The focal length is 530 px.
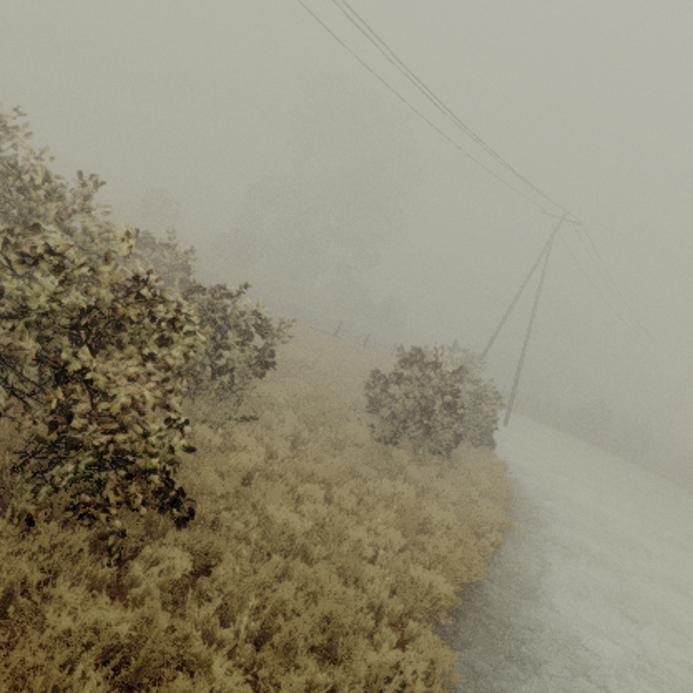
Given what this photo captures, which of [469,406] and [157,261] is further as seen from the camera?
[469,406]

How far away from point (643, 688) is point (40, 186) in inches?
480

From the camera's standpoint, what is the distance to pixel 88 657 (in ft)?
13.7

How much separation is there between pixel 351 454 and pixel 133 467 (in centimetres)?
696

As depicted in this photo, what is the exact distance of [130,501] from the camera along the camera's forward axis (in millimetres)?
5586

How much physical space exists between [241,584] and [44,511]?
2.06 m

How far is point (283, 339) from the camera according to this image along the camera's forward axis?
10.1 m

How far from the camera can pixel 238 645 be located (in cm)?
515

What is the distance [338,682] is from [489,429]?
13.8 meters

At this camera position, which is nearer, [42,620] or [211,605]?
[42,620]

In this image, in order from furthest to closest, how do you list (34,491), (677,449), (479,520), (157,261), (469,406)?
(677,449)
(469,406)
(157,261)
(479,520)
(34,491)

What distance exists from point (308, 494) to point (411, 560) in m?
1.97

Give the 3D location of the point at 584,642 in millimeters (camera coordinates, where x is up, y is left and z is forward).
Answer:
(-5193, -4165, 8561)

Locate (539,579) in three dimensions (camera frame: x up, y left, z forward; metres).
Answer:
(-4.84, -4.01, 10.31)

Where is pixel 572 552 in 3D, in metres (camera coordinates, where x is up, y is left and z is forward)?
(-5.42, -5.93, 12.98)

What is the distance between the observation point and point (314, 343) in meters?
23.1

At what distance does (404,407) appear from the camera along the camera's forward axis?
13.5 meters

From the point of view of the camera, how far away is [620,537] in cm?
1708

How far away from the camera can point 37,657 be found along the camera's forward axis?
377 cm

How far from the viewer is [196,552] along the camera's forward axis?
597 cm

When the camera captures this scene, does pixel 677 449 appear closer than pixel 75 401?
No

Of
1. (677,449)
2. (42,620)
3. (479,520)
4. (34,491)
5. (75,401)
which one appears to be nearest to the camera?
(42,620)
